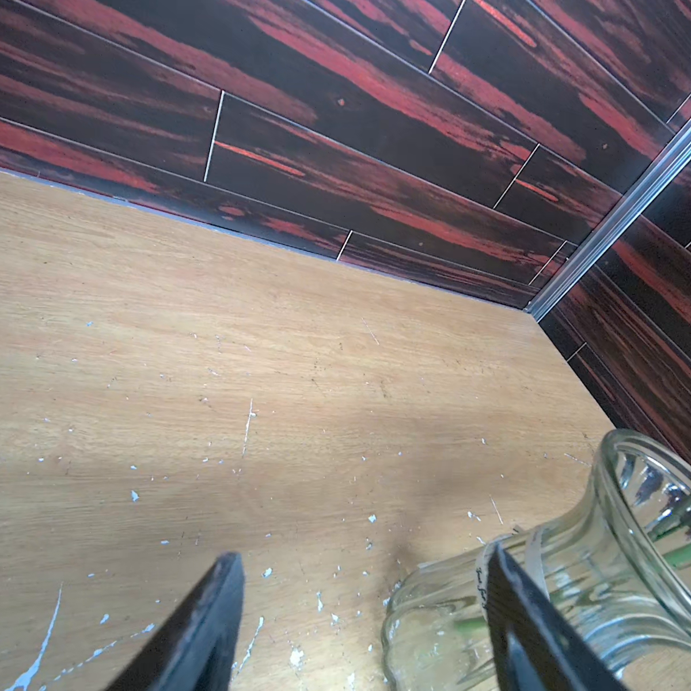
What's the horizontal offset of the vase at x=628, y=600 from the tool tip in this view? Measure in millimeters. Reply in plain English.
Measured sideways from the fingers, the position of the vase at x=628, y=600 is 108 mm to the right.

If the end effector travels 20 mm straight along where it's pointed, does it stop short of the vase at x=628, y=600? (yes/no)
yes

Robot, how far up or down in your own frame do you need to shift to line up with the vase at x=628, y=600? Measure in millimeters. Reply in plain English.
Looking through the wrist camera, the vertical separation between the gripper's forward line and the vase at x=628, y=600 is 64 mm down.

